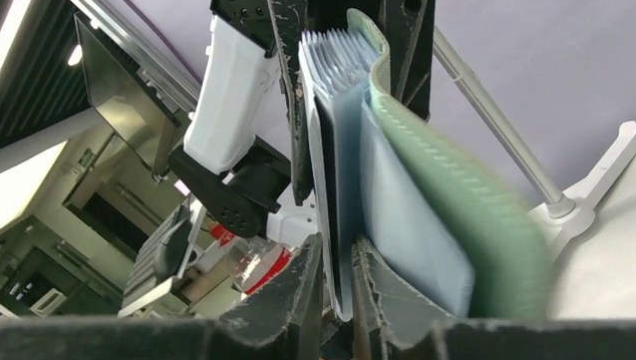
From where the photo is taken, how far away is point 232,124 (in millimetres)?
415

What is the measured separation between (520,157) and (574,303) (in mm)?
184

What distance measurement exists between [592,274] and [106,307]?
17.957 feet

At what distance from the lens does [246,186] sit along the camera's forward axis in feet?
1.545

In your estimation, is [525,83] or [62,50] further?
[62,50]

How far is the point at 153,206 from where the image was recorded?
5.049 metres

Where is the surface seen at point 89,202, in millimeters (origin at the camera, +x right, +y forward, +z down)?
(-2536, 4948, 250)

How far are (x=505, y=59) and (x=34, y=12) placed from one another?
354.6cm

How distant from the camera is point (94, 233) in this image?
16.279ft

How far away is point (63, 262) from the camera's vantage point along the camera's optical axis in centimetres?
491.0

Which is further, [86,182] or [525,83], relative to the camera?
[86,182]

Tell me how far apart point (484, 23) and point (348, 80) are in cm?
56.7

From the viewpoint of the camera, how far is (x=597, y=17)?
1.867 ft

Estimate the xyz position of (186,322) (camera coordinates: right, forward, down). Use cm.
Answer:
(-1.1, 3.5, 1.2)

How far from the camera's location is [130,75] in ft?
2.082

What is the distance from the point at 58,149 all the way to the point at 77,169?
0.314 meters

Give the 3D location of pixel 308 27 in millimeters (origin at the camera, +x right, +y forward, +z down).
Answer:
(-4, 184, -64)

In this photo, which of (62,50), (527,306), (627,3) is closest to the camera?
(527,306)

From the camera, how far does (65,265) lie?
491.0 cm

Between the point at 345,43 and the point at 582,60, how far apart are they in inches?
23.14

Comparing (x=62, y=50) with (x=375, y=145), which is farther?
(x=62, y=50)

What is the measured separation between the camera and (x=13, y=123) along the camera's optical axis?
400.5 centimetres

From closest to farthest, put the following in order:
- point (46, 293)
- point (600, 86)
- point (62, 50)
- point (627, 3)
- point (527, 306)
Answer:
point (527, 306) → point (627, 3) → point (600, 86) → point (62, 50) → point (46, 293)
